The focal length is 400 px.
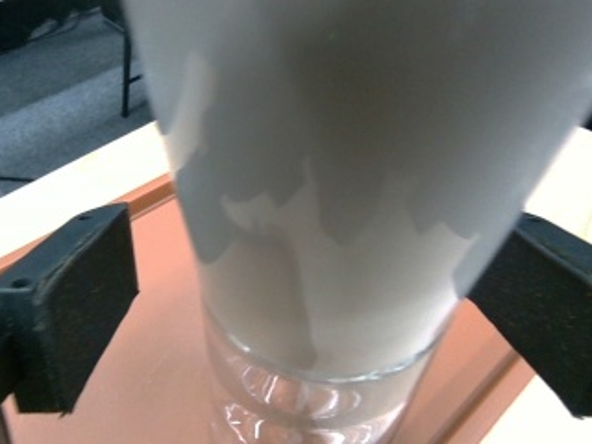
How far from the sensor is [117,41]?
1.746m

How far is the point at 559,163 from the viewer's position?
37.5cm

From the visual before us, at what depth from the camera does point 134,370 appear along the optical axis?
0.156 m

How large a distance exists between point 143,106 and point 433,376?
149.6 centimetres

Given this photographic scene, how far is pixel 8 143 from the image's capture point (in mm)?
1298

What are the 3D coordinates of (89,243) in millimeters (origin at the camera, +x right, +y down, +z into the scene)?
(-43, 4, 80)

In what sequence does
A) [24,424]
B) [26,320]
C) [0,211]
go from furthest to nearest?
[0,211] > [24,424] > [26,320]

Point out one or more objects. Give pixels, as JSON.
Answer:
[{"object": "glass", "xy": [357, 185]}]

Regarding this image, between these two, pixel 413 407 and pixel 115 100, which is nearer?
pixel 413 407

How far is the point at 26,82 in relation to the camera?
1.533m

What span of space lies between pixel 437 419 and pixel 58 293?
0.137 meters

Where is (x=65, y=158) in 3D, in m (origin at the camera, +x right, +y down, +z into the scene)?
(-0.754, -0.209, 1.258)

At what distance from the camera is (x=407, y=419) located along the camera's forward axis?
0.489ft

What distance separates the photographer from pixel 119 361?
15.8 cm

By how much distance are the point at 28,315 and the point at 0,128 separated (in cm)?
166.8

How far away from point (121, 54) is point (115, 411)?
6.070 feet

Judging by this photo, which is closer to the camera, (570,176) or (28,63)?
(570,176)

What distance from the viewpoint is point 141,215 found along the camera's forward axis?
206mm
